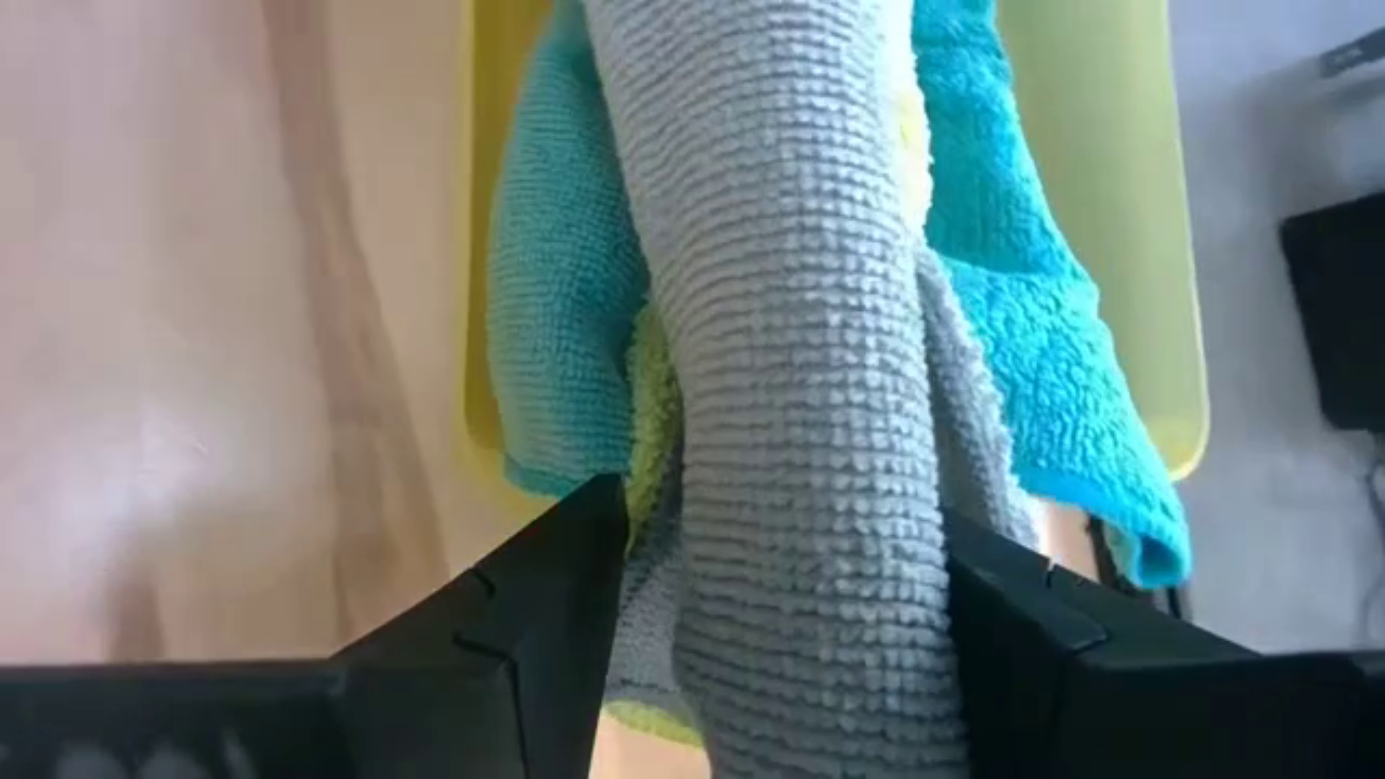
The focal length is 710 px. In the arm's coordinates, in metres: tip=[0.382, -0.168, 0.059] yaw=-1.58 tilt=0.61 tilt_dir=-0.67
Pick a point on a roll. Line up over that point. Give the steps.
Roll: pixel (782, 371)
Where the gripper would land: (620, 492)
Gap right in the image: about -0.014 m (measured parallel to the ground, though from here the point appears right of the landing spot)
Gap up in the image: about 0.017 m
Image right, in the arm's axes = (cos(yaw), sin(yaw)) = (cos(-1.58), sin(-1.58)) = (-0.009, -1.000)
Image up, in the arm's axes = (-sin(yaw), cos(yaw)) = (1.000, -0.009)
Move = gap right * image right + gap up * image up = -0.014 * (-0.009, -1.000) + 0.017 * (1.000, -0.009) = (0.017, 0.014) m
New position = tip + move = (0.382, -0.168) + (0.017, 0.014) = (0.399, -0.154) m
Length of the move = sqrt(0.017^2 + 0.014^2) = 0.022 m
Lined up before the move (within 0.02 m)? 0.022 >= 0.02, so no
